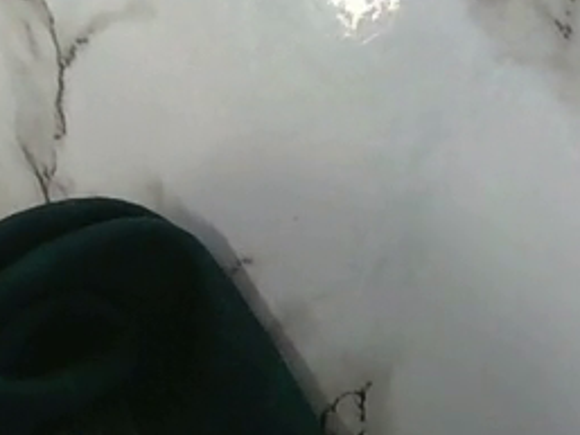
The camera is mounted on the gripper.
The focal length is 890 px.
Guess how far the point at x=238, y=240 is from the lens. -> Close to 0.130 metres.
In this picture, how far from the camera is the point at x=197, y=404? -> That's 0.130 metres.
How far is the point at x=197, y=404 away from the point at x=21, y=50? -> They're about 0.062 metres apart.
Tell me how far into the scene the point at x=339, y=219 sits, measured from the camera. -> Its depth is about 0.122 metres.
So how far away from us is the point at x=217, y=402 in this picture? -> The point at x=217, y=402 sits about 0.129 metres away.
What distance separates the point at x=400, y=70 from the camera? -> It's 0.113 metres away.
I'd like to know the distance between the point at x=339, y=219 and the point at x=217, y=402. -> roughly 0.032 metres
Quick one: the point at x=556, y=409 or the point at x=21, y=50, which is farther out from the camera? -> The point at x=21, y=50 is further.
